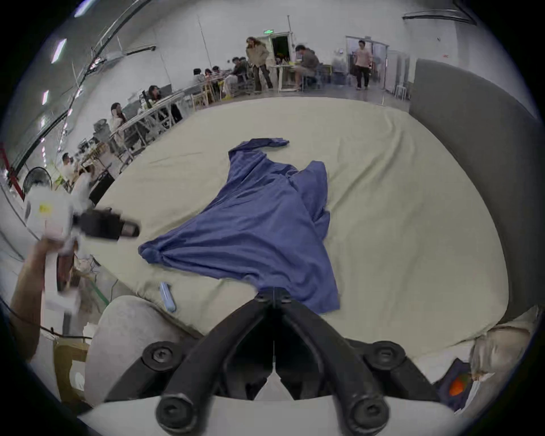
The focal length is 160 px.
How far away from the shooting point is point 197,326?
0.781 feet

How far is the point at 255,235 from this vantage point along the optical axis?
309 millimetres

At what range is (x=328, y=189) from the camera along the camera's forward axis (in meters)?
0.382

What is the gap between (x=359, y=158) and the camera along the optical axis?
17.49 inches

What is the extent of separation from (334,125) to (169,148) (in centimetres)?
86.4

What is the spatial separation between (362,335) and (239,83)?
495.5 cm

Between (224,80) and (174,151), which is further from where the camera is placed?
(224,80)

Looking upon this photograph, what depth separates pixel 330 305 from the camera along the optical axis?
0.231 metres

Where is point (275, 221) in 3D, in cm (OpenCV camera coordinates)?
(0.6, 0.7, 32.4)

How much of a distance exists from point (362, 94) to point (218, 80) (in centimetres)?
401.4

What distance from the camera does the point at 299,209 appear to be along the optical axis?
32.7 centimetres

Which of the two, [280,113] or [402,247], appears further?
[280,113]

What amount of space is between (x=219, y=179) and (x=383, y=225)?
1.488ft

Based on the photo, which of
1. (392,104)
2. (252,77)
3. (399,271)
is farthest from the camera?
(252,77)

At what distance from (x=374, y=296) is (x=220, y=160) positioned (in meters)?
0.587

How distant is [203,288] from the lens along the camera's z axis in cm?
28.2

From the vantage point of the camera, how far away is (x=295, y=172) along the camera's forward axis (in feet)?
1.377

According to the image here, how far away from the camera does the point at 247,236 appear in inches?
12.32

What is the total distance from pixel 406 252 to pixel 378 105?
48.52 inches

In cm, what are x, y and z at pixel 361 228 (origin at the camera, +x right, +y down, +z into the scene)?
(18.7, 2.2, 30.7)

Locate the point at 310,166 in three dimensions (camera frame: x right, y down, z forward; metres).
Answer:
(0.102, -0.138, 0.412)

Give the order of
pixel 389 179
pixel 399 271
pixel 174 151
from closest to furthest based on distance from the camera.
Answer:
pixel 399 271
pixel 389 179
pixel 174 151

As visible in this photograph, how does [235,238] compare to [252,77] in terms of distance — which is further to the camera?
[252,77]
